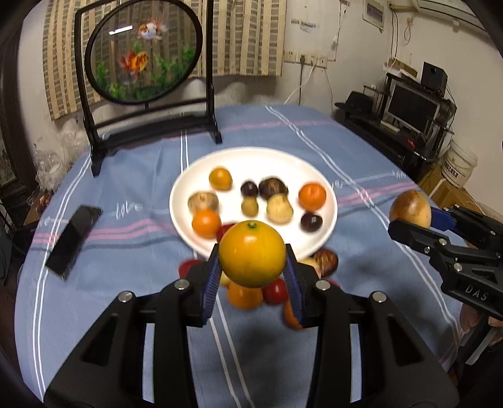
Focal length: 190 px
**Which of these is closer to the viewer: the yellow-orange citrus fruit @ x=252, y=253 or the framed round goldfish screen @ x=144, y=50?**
That would be the yellow-orange citrus fruit.

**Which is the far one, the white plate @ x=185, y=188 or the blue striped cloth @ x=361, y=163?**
It would be the blue striped cloth.

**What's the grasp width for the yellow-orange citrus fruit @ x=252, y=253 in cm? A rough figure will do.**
About 3cm across.

